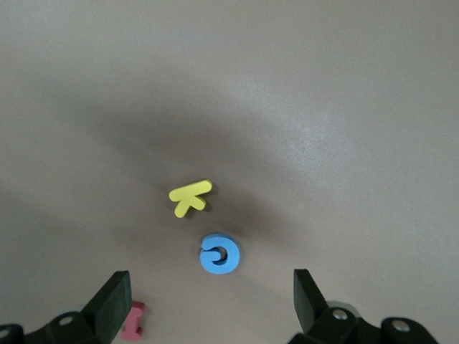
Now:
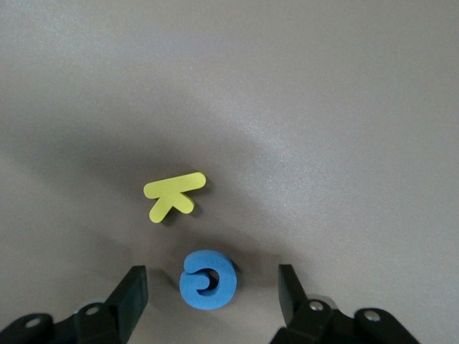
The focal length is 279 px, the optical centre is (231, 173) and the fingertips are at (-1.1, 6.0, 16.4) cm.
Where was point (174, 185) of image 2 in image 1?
[189, 191]
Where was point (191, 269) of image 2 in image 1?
[207, 247]
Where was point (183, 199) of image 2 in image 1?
[197, 200]
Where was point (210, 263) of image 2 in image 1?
[220, 243]
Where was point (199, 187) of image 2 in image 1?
[207, 191]
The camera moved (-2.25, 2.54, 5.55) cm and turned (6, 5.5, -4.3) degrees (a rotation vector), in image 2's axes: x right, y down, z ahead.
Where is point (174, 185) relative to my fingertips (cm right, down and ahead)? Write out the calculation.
Same point in image 1: (189, 191)
Lens distortion: small
Without the rotation = (189, 191) rotated by (-6, -5.5, 4.3) degrees = (158, 217)
Shift in y = 217 - 185 = 32 px
Pixels from centre = 217 - 173 = 44 px
Depth = (focal length * move down - pixels from centre * move ahead) / shift = (279 * 2.54 - 44 * 5.55) / 32 = (708.66 - 244.2) / 32 = 464.46 / 32 = 14.5 cm
Right of the camera = (x - centre x) * depth / focal length = (174 - 231) * 14.5 / 279 = -3.0 cm
Down from the camera = (y - centre y) * depth / focal length = (185 - 173) * 14.5 / 279 = 0.6 cm
From the fingertips = (right, down, depth) - fingertips = (-3.0, 0.6, 14.5) - (-1.1, 6.0, 16.4) = (-1.9, -5.4, -1.9) cm
Would closing now pinch that exact spot? no
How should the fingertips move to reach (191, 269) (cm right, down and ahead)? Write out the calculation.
Same point in image 1: (207, 247)
Lens distortion: small
Without the rotation = (207, 247) rotated by (-6, -5.5, 4.3) degrees = (171, 277)
Shift in x = 171 - 191 = -20 px
Pixels from centre = 171 - 231 = -60 px
Depth = (focal length * move right - pixels from centre * move ahead) / shift = (279 * (-2.25) - (-60) * 5.55) / (-20) = (-627.75 - (-333)) / (-20) = -294.75 / (-20) = 14.7 cm
Right of the camera = (x - centre x) * depth / focal length = (191 - 231) * 14.7 / 279 = -2.1 cm
Down from the camera = (y - centre y) * depth / focal length = (269 - 173) * 14.7 / 279 = 5.1 cm
From the fingertips = (right, down, depth) - fingertips = (-2.1, 5.1, 14.7) - (-1.1, 6.0, 16.4) = (-1.0, -0.9, -1.7) cm
Would closing now pinch that exact spot? maybe
